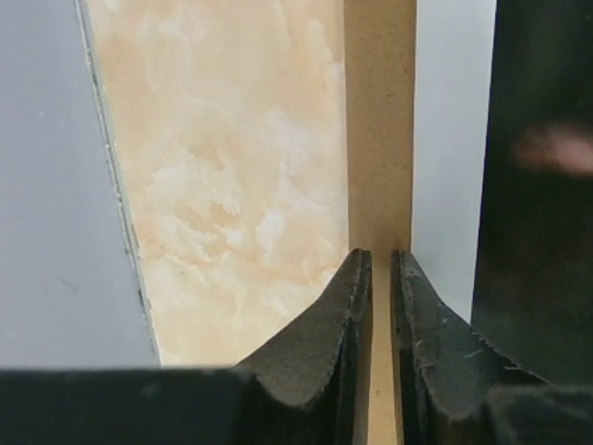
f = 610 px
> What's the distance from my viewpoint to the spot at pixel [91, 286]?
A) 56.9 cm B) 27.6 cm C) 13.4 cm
B
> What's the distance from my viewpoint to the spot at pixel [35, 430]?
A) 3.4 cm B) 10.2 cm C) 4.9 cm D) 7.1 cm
A
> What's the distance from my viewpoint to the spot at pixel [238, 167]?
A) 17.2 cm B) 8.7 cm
A
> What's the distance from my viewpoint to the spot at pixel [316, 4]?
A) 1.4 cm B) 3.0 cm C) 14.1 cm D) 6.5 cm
C
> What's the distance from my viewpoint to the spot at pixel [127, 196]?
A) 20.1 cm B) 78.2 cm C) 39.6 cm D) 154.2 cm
A
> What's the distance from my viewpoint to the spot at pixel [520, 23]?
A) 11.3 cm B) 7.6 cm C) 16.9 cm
A
